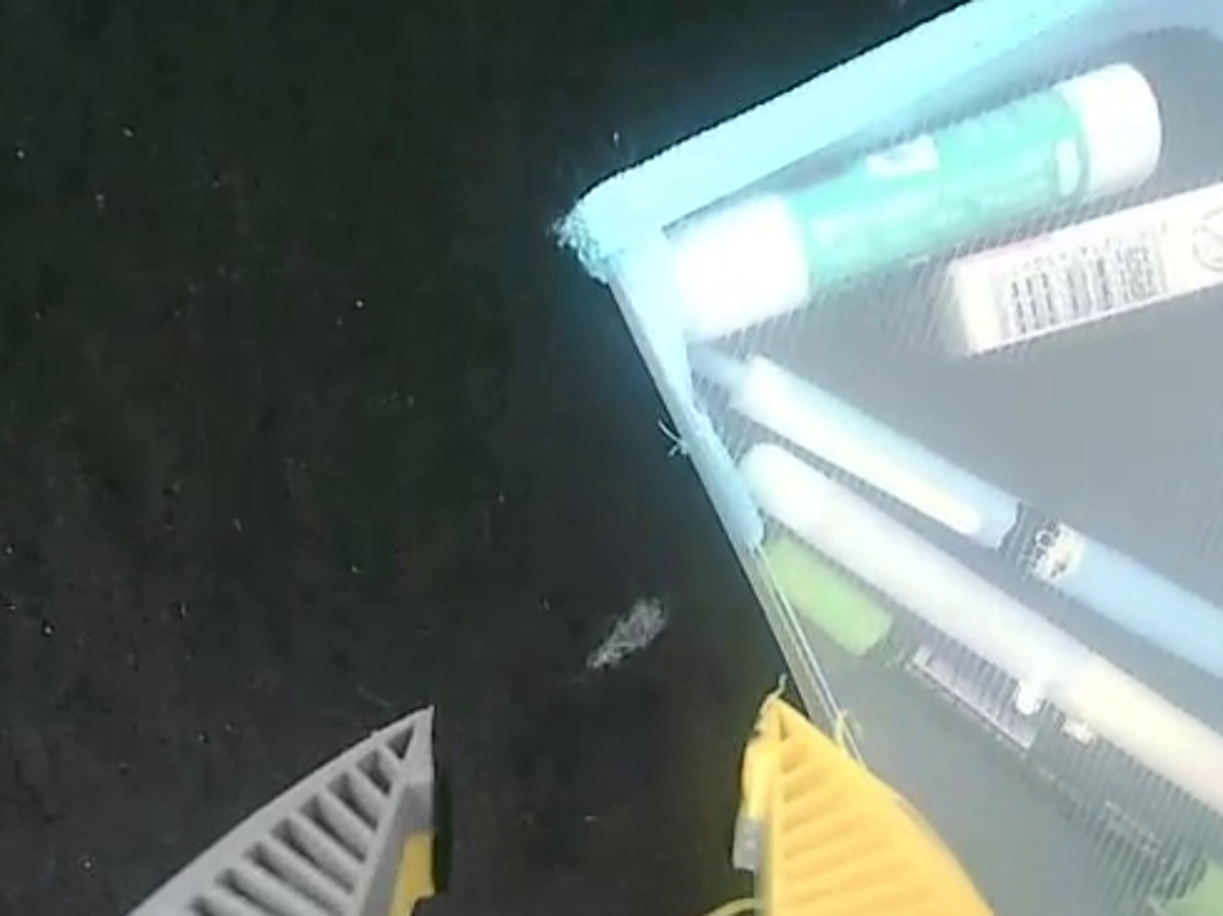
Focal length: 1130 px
(1) Give me the width of the glue stick at (919, 190), please. Use millimeters. Answer in a sentence.
Solution: It measures about 18 mm.
(2) depth of the eraser at (1131, 255)
Use millimeters. Tell me briefly.
Solution: Approximately 192 mm.
(3) Longest side of the glue stick at (919, 190) — how long? Use millimeters. Answer in a sentence.
Solution: It's 82 mm long.
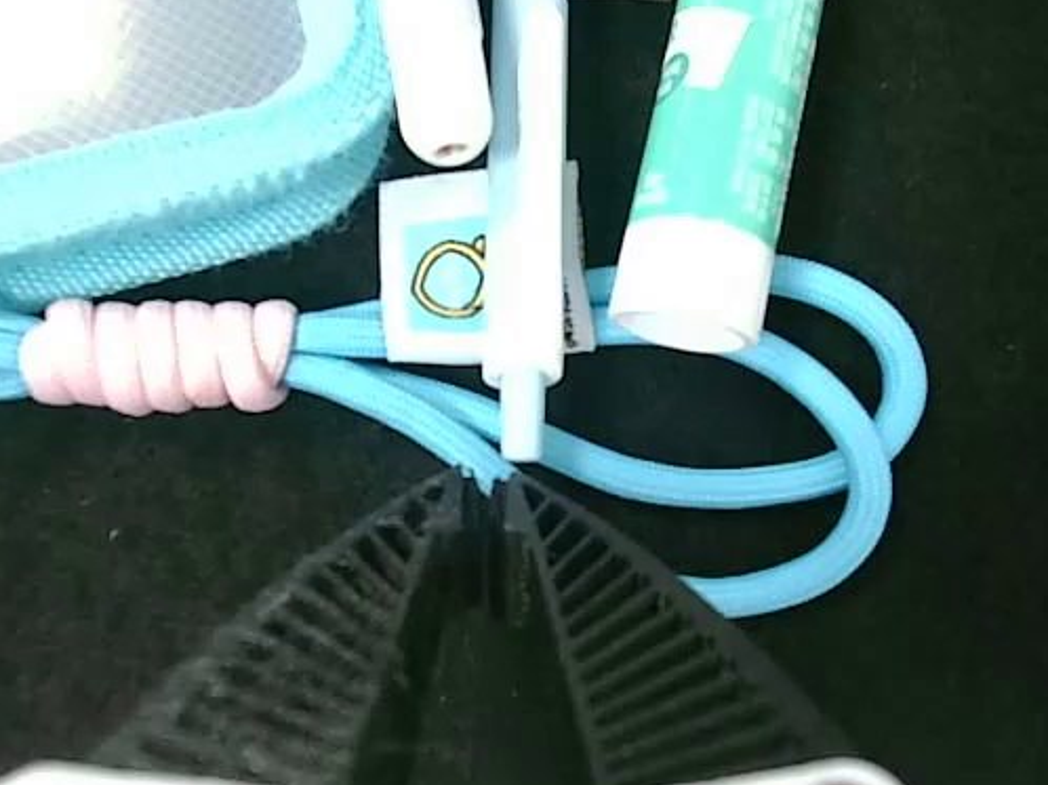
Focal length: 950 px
(4) Give me the width of the pink wrap at (154, 358), please. Use millimeters. Answer in a sentence.
Solution: It measures about 15 mm.
(5) depth of the pink wrap at (154, 358)
Use millimeters. Tell me briefly.
Solution: Approximately 130 mm.
(6) Longest side of the pink wrap at (154, 358) — how long? Use millimeters. Answer in a sentence.
Solution: It's 35 mm long.
